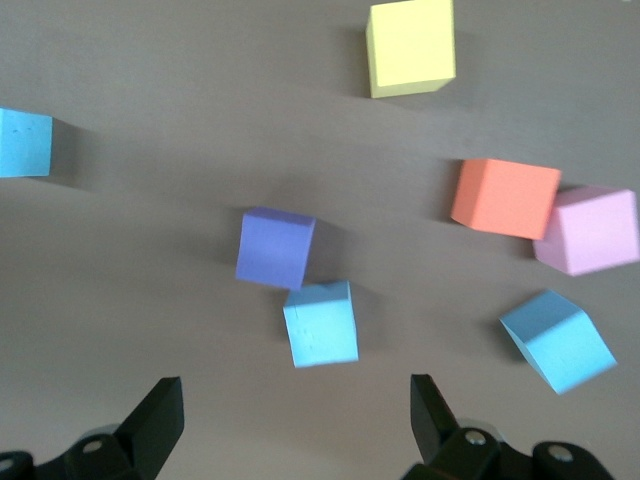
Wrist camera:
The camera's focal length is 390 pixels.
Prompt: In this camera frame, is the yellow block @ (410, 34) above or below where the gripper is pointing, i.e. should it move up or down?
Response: Up.

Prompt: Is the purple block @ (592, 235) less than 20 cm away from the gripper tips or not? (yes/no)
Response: No.

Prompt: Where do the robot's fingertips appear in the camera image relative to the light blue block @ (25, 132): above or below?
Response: Below.

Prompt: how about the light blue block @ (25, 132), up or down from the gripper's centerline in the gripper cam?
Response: Up.

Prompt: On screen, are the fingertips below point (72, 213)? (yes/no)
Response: Yes.

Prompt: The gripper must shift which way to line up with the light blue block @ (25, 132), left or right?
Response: Left.

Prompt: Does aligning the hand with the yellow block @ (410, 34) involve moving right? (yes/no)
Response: Yes.

